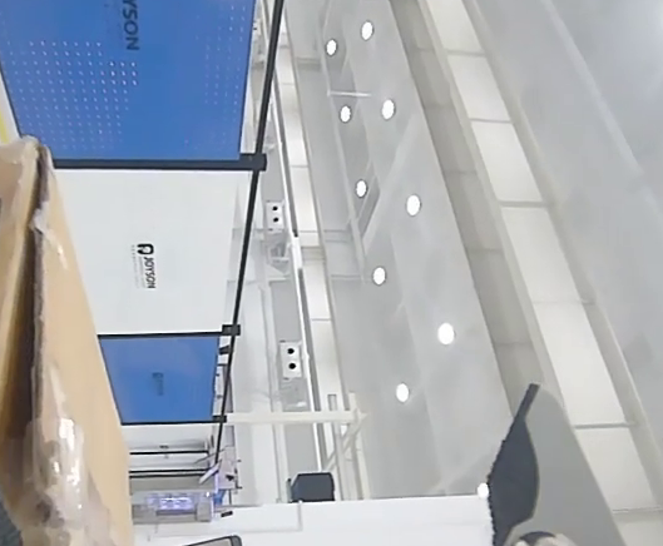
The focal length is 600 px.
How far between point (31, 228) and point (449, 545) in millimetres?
6166

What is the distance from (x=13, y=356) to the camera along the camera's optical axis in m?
0.155

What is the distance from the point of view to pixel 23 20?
2039 mm

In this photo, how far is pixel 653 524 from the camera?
514.0 centimetres

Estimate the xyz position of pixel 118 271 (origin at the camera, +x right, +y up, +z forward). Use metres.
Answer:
(-1.121, 0.022, 3.104)

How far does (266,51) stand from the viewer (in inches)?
89.25

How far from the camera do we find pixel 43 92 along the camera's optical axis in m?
2.258

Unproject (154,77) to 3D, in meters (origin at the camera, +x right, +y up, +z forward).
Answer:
(-0.653, 0.728, 2.267)

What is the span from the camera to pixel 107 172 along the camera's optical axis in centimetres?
258.8

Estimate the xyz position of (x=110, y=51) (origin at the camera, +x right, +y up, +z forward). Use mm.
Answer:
(-786, 795, 2172)

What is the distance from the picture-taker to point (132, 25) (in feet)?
6.918

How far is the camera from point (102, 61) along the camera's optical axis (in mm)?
2196

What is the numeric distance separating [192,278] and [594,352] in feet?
13.358

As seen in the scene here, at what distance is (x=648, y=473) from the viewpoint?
210.45 inches

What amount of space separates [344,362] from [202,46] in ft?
18.973
